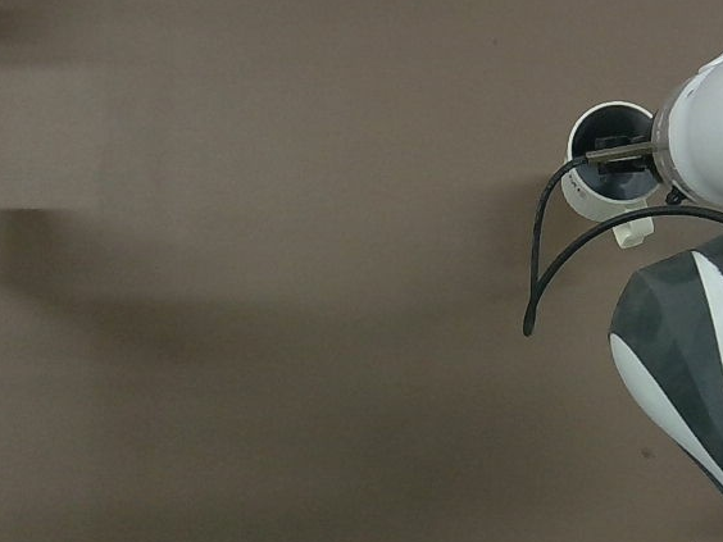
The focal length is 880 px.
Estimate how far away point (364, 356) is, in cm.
84.5
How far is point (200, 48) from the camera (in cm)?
87.9
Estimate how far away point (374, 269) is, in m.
0.852
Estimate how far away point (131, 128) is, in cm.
86.8
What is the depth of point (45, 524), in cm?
81.7
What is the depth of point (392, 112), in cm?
87.3
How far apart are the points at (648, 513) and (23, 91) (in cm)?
73.7
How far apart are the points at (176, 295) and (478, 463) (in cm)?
33.3
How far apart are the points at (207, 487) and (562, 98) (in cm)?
50.9
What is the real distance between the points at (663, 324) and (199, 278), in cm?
55.9
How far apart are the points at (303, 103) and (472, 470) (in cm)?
39.7
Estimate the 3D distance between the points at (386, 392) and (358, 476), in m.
0.083
